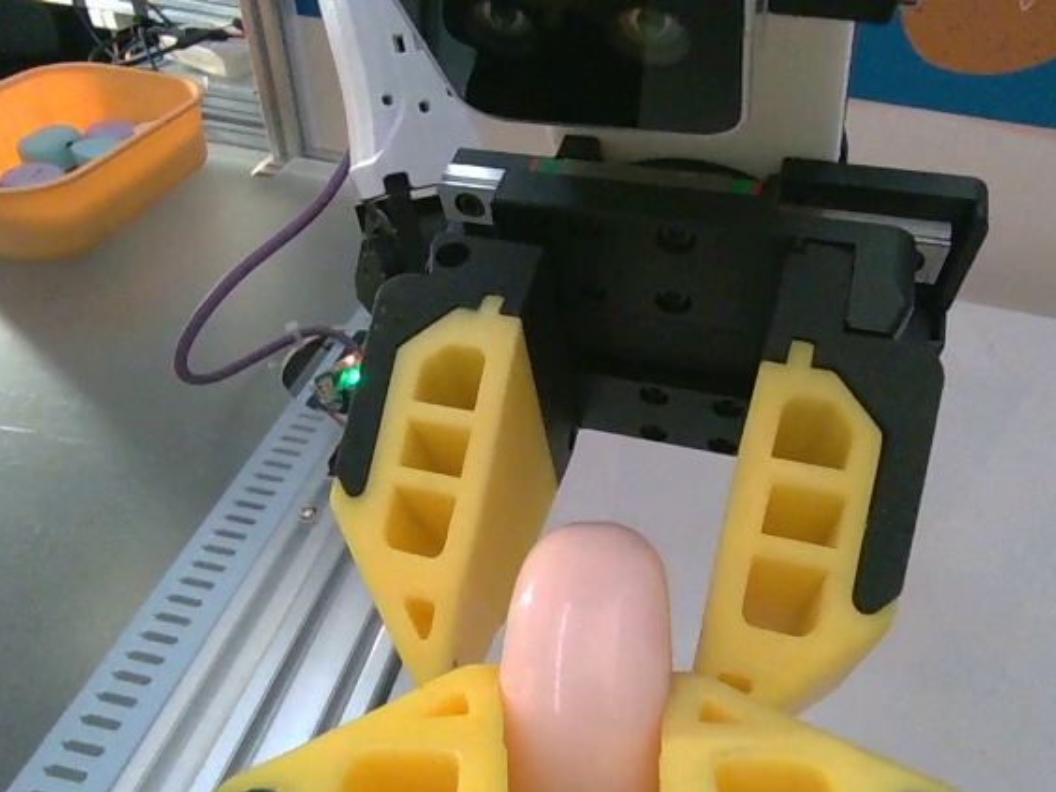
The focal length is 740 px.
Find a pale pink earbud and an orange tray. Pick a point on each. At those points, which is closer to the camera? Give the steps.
Pale pink earbud: at (585, 669), depth ≈ 7.6 cm
Orange tray: at (55, 220), depth ≈ 53.7 cm
Comparison: 7.6 < 53.7
Closer: pale pink earbud
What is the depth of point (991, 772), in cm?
33.8
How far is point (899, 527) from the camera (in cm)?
10.1
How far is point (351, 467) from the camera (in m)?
0.117
